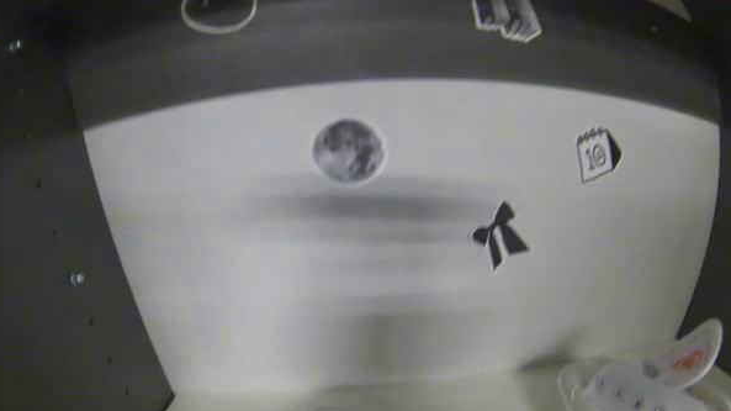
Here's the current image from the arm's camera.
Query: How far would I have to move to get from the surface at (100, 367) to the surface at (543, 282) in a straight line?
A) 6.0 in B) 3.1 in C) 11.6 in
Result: C
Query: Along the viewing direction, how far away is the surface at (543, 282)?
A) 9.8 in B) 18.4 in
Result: A
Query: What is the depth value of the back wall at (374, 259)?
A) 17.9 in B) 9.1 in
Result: B
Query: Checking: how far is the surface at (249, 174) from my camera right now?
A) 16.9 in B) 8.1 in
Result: B
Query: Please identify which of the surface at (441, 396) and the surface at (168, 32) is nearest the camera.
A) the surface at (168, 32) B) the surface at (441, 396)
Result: A
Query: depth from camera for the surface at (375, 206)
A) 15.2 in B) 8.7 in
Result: B
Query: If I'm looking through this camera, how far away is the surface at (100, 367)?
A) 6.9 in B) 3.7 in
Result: A
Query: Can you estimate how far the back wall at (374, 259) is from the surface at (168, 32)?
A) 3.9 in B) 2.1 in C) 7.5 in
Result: C
